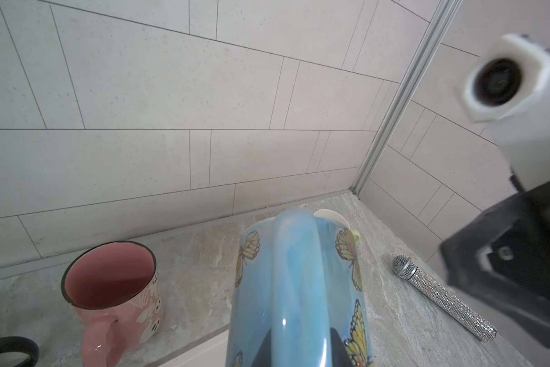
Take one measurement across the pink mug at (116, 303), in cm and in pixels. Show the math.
Actual size ~ 13.0 cm
Endpoints: (99, 245), (130, 350)
Size in pixels = sqrt((130 - 99)**2 + (350 - 245)**2) = 109 px
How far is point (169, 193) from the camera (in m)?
0.449
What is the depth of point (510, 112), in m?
0.122
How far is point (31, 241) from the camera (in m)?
0.360
